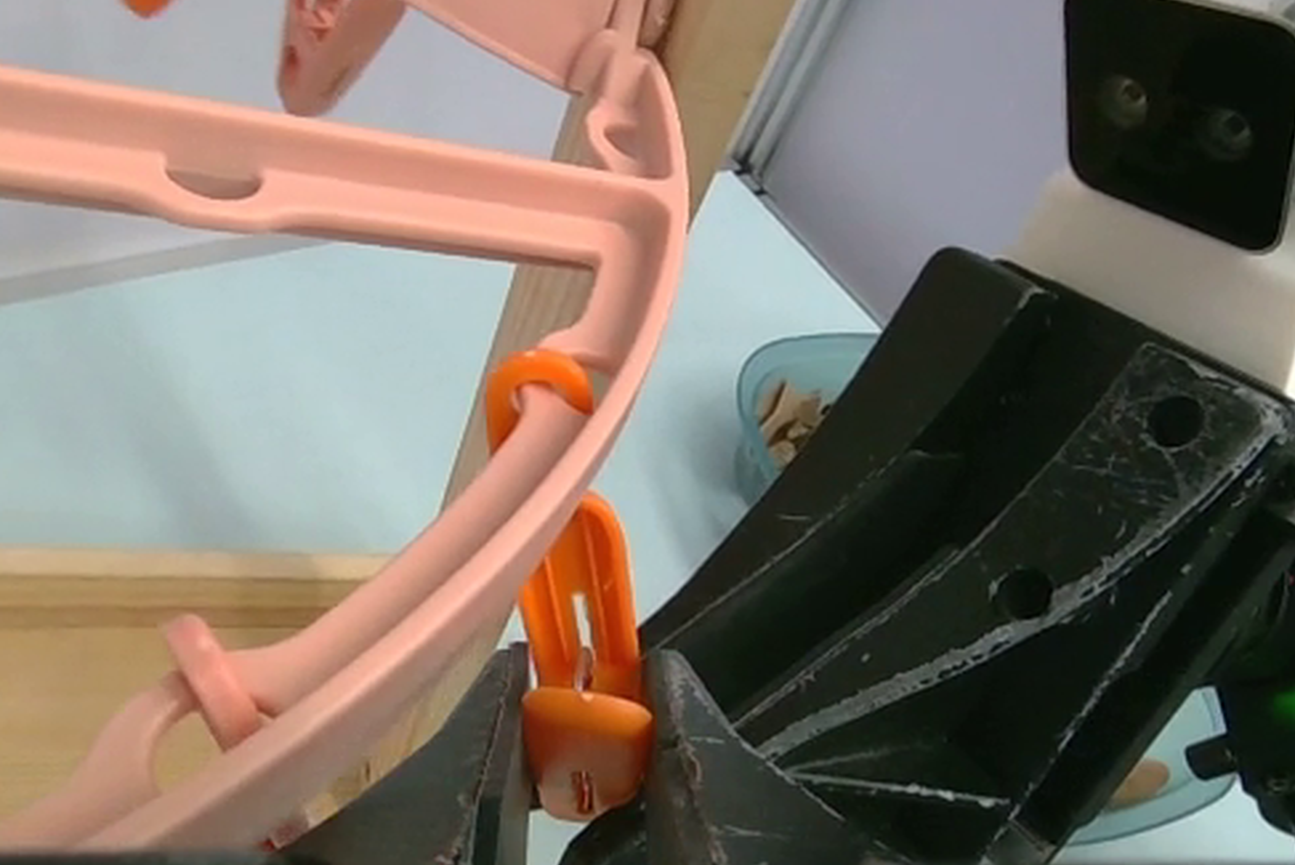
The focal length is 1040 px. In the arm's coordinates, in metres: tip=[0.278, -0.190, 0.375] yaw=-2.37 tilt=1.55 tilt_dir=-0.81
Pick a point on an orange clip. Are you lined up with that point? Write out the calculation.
Orange clip: pixel (583, 714)
Spot straight below the gripper: (589, 674)
Gap right in the image ≈ -0.003 m
Gap up in the image ≈ -0.012 m
Image right, in the arm's axes = (cos(yaw), sin(yaw)) = (cos(-2.37), sin(-2.37)) = (-0.717, -0.697)
Image up, in the arm's axes = (-sin(yaw), cos(yaw)) = (0.697, -0.717)
Move = gap right × image right + gap up × image up = -0.003 × (-0.717, -0.697) + (-0.012) × (0.697, -0.717) = (-0.006, 0.011) m
New position = tip + move = (0.278, -0.190) + (-0.006, 0.011) = (0.272, -0.179) m
Length of the move = √((-0.006)² + 0.011²) = 0.013 m
Lined up (within 0.02 m)? 0.013 < 0.02, so yes
